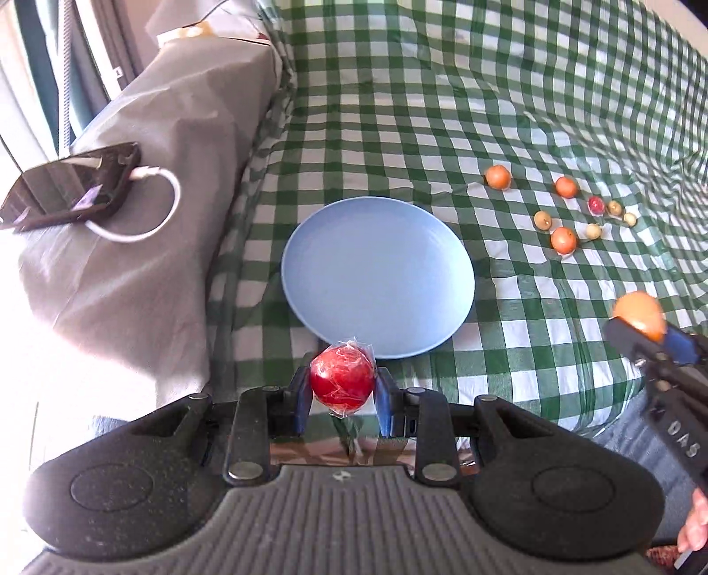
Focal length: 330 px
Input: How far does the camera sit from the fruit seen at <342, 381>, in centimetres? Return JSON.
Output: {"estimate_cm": 12.5}
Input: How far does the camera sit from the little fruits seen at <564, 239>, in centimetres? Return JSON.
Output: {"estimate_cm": 36.7}
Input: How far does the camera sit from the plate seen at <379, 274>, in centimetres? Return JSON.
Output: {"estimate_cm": 34.9}
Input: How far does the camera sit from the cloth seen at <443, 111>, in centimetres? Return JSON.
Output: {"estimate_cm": 52.2}
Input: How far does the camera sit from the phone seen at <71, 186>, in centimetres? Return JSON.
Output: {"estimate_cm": 18.6}
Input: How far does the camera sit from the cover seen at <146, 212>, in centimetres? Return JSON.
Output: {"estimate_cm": 20.9}
